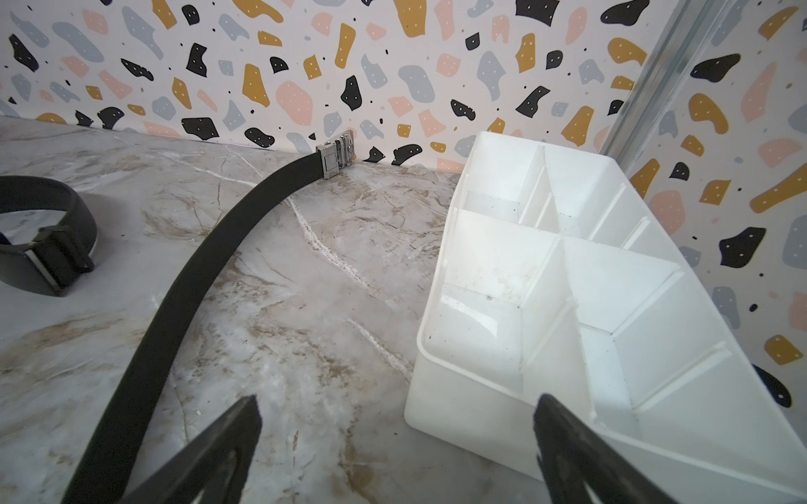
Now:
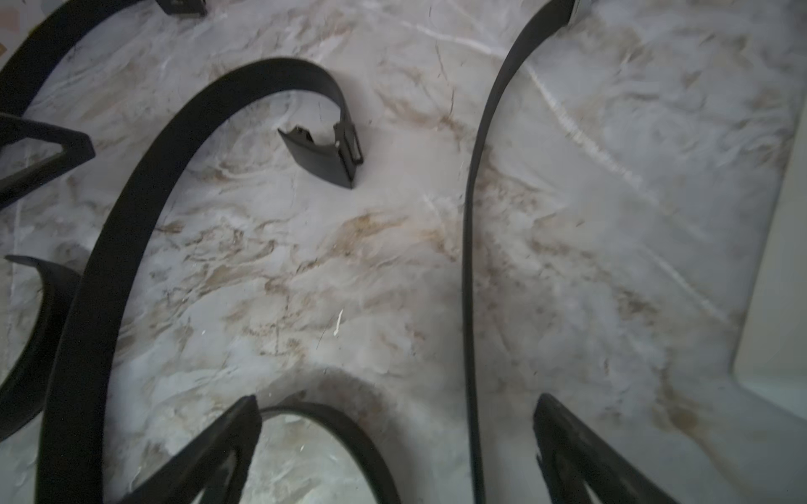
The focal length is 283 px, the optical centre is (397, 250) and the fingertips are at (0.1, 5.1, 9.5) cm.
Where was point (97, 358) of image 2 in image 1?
out of view
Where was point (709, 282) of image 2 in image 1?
[395, 340]
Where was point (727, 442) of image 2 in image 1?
[395, 490]
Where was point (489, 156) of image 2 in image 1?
[235, 260]
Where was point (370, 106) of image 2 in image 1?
[129, 223]
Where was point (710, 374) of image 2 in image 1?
[388, 421]
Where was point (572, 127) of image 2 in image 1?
[313, 238]
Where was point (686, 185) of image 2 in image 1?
[387, 272]
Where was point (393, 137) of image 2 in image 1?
[142, 247]
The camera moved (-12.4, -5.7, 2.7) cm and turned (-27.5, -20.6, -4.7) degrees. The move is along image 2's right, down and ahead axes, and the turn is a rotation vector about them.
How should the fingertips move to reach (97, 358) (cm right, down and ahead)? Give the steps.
Same point in image 1: out of view, so can't triangulate
Depth by eye ≈ 22.0 cm
Right of the camera ≈ -23.4 cm
Down from the camera ≈ 7.9 cm
From the fingertips = (right, down, depth) − fingertips = (-23.4, 7.9, 22.0) − (0.1, 5.1, 9.5) = (-23.5, 2.8, 12.5) cm
If I closed now, would that point be between the fingertips? no
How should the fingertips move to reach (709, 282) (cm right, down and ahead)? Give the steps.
Same point in image 1: (395, 340)
Lens distortion: small
Without the rotation = (395, 340) rotated by (27.5, 20.6, 4.7) degrees = (499, 205)
Shift in x = 499 − 709 = -210 px
Pixels from centre = 499 − 397 = 102 px
Depth = (focal length × move right − pixels from centre × move ahead) ÷ shift = (283 × (-12.4) − 102 × 2.7) ÷ (-210) = (-3509.2 − 275.4) ÷ (-210) = -3784.6 ÷ (-210) = 18.0 cm
Right of the camera ≈ 20.0 cm
Down from the camera ≈ 1.9 cm
From the fingertips = (right, down, depth) − fingertips = (20.0, 1.9, 18.0) − (0.1, 5.1, 9.5) = (19.9, -3.2, 8.5) cm
If I closed now, would that point be between the fingertips? no
